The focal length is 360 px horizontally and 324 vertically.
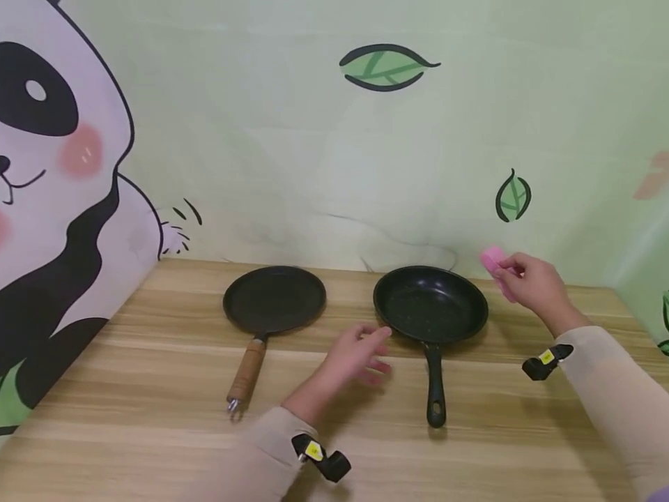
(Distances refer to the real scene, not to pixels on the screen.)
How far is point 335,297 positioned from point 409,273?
0.525ft

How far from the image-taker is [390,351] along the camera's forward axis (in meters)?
0.607

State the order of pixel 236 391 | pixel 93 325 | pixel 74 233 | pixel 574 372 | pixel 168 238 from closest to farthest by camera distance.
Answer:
pixel 574 372 → pixel 236 391 → pixel 74 233 → pixel 93 325 → pixel 168 238

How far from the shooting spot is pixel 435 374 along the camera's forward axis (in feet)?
1.688

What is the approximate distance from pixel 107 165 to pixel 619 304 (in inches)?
39.49

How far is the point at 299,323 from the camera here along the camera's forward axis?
663 millimetres

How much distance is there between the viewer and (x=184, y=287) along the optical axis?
2.427 feet

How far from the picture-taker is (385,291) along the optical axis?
0.729 metres

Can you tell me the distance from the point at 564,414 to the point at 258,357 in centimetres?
47.6

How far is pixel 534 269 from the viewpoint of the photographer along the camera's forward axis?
526mm

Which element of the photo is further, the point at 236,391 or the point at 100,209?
the point at 100,209

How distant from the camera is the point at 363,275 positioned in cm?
78.7

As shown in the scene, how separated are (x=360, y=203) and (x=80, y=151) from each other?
43.6 centimetres

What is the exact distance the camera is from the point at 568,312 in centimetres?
47.2

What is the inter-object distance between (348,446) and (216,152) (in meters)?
0.554

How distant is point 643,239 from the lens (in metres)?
0.646

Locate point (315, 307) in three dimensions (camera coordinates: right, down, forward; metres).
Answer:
(-0.035, 0.119, 0.694)

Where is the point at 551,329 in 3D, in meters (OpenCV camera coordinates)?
(0.302, 0.121, 0.476)

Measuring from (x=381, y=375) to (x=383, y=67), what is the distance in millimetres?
506

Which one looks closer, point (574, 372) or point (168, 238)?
point (574, 372)

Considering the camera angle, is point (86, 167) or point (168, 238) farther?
point (168, 238)

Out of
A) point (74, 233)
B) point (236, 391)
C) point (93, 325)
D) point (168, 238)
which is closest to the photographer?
point (236, 391)

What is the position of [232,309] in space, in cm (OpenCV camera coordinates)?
(-18.5, 12.1, 68.6)
